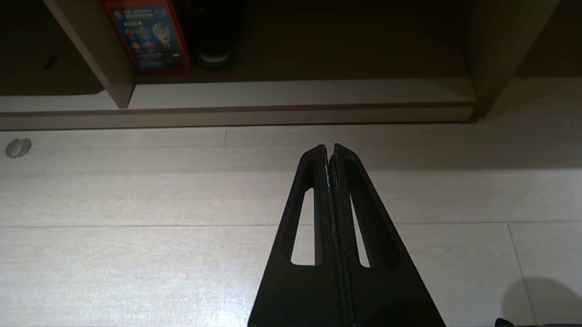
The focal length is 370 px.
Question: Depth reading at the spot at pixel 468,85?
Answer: Estimated at 32.1in.

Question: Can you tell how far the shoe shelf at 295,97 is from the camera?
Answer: 32.5in from the camera.

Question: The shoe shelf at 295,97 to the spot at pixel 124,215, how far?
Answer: 17.6in

